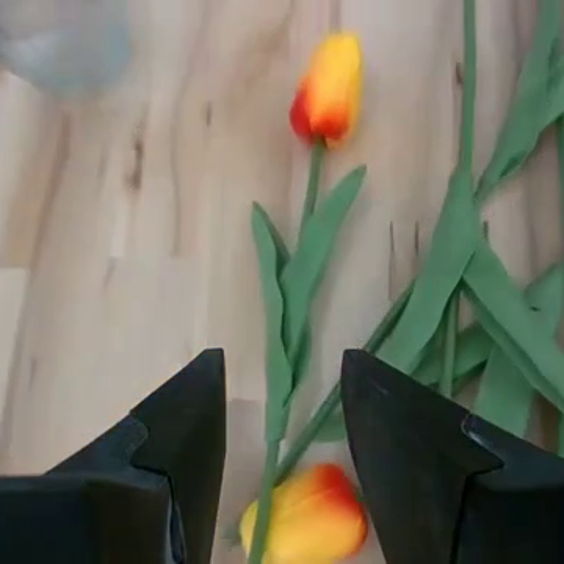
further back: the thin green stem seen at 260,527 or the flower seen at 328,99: The flower
